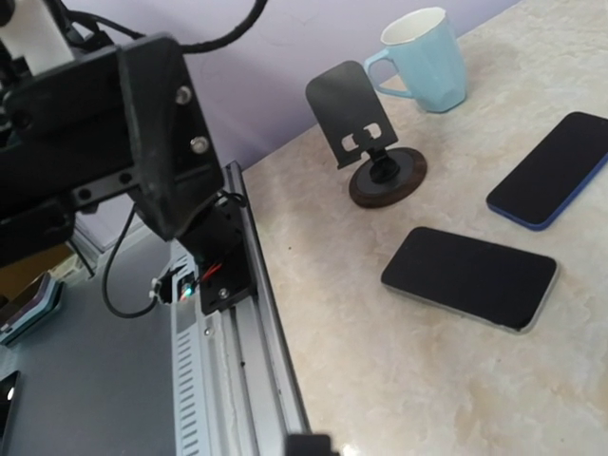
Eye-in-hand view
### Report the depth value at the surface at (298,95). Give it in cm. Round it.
75 cm

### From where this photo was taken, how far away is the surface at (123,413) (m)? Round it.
0.49 m

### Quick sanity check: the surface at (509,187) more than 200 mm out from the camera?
yep

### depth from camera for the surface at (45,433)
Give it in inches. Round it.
21 in

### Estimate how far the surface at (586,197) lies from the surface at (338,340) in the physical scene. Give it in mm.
254 mm

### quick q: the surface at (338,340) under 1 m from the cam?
yep

